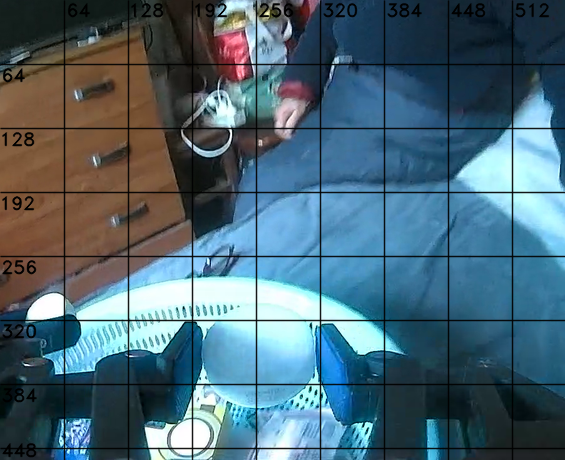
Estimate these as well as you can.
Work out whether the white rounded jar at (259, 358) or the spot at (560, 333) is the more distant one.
The spot at (560, 333) is more distant.
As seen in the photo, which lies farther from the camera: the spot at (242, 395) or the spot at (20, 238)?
I'd go with the spot at (20, 238).
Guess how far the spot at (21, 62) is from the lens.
Roughly 1.036 meters.
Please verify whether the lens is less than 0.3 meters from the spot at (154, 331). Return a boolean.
false
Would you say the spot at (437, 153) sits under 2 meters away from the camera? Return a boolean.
true
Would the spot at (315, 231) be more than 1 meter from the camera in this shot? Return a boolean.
false
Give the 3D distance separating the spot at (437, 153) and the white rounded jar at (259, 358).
Estimated: 0.730 meters.
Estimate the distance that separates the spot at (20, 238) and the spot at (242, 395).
That's roughly 1.205 meters.
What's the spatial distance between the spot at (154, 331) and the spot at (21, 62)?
About 0.972 meters apart.
